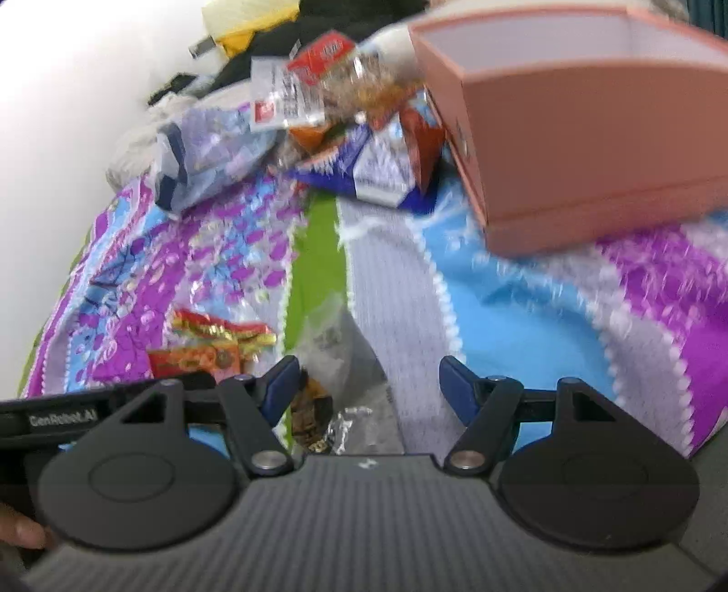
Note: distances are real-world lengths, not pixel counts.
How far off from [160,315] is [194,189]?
0.584 feet

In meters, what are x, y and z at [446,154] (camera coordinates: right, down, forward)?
(0.070, -0.120, 0.290)

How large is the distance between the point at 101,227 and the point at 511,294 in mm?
816

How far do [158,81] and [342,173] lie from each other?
2.16 meters

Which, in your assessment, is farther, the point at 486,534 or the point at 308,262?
the point at 308,262

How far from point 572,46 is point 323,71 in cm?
34.0

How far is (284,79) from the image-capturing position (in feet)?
1.30

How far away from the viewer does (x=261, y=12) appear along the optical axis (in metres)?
1.33

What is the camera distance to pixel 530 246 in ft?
0.61

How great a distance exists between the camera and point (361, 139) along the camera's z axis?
30.0 cm

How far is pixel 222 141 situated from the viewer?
1.405ft

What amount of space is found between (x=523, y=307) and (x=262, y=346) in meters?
0.17

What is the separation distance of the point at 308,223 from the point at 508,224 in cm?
19.0

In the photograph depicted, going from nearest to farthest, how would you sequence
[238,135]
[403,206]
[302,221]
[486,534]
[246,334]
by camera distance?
[486,534] → [246,334] → [403,206] → [302,221] → [238,135]

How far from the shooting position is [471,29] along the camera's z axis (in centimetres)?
31.2

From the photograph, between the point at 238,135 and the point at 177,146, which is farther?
the point at 238,135

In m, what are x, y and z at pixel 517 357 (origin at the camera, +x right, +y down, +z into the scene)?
(0.079, 0.039, 0.167)

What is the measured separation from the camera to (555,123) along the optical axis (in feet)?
0.42

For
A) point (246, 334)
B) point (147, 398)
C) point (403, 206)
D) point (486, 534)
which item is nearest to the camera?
point (486, 534)

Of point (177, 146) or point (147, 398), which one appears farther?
point (177, 146)

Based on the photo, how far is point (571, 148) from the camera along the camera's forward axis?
13.6 cm

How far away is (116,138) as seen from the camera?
1.20m

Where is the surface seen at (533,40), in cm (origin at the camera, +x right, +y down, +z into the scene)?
(20.7, -30.9, 31.0)
